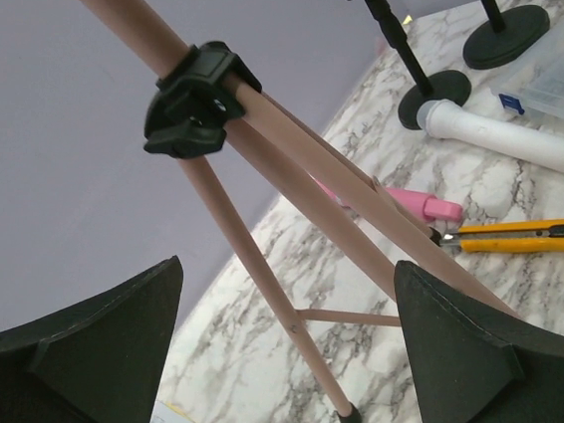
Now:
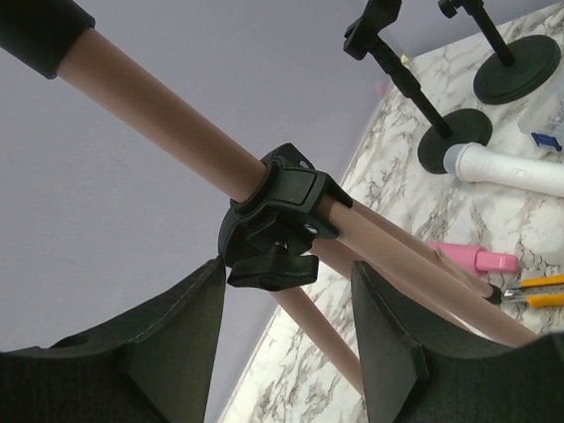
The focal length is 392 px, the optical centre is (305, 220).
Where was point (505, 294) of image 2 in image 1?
[444, 237]
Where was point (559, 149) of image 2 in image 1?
[521, 112]
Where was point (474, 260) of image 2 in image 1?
[423, 205]
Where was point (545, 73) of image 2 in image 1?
[530, 42]
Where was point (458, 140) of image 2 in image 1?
[435, 97]
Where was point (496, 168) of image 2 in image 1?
[462, 125]
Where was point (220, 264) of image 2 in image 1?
on the gripper
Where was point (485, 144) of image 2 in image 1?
[461, 104]
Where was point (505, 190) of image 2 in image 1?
[468, 148]
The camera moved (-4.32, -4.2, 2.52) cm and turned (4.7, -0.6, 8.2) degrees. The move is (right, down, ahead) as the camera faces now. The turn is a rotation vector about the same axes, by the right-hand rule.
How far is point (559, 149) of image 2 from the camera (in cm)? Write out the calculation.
Same point in image 1: (521, 112)
Lens distortion: small
Corrected for the turn = (521, 112) rotated by (-4.7, 0.6, -8.2) degrees = (506, 116)
Disparity in x = 506 - 559 = -53 px
Pixels from centre = 506 - 305 = 201 px
Depth = (focal length · move right - pixels from centre · move ahead) / disparity = (392 · (-4.32) - 201 · 2.52) / (-53) = (-1693.44 - 506.52) / (-53) = -2199.96 / (-53) = 41.5 cm
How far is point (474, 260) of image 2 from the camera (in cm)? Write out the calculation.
Same point in image 1: (423, 205)
Lens distortion: small
Corrected for the turn = (423, 205) rotated by (-4.7, 0.6, -8.2) degrees = (426, 220)
Disparity in x = 426 - 474 = -48 px
Pixels from centre = 426 - 305 = 121 px
Depth = (focal length · move right - pixels from centre · move ahead) / disparity = (392 · (-4.32) - 121 · 2.52) / (-48) = (-1693.44 - 304.92) / (-48) = -1998.36 / (-48) = 41.6 cm
